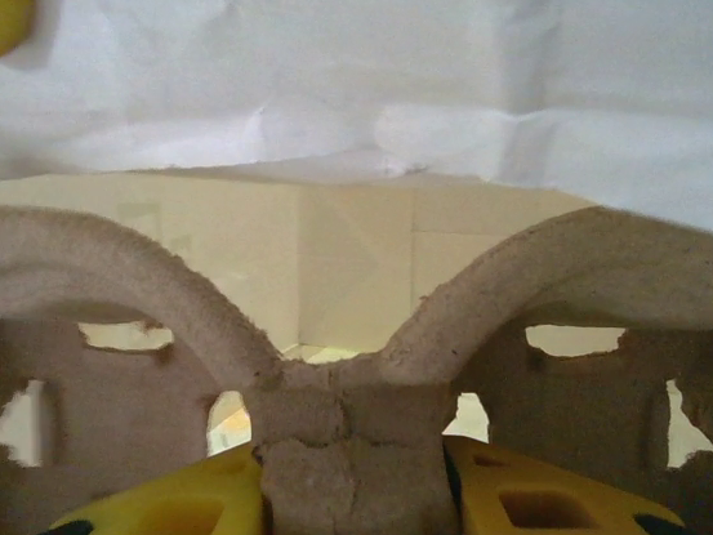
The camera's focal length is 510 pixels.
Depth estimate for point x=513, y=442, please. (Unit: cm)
9.2 centimetres from the camera.
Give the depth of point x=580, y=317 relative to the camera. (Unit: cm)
About 8.4 centimetres.
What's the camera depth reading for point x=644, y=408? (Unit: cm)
Estimated at 9.3 centimetres.
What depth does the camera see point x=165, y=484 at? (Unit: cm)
Around 7.2 centimetres.
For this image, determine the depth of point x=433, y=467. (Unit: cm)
The camera is 6.5 centimetres from point x=433, y=467.
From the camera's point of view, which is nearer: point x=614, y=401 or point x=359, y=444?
Point x=359, y=444 is closest.
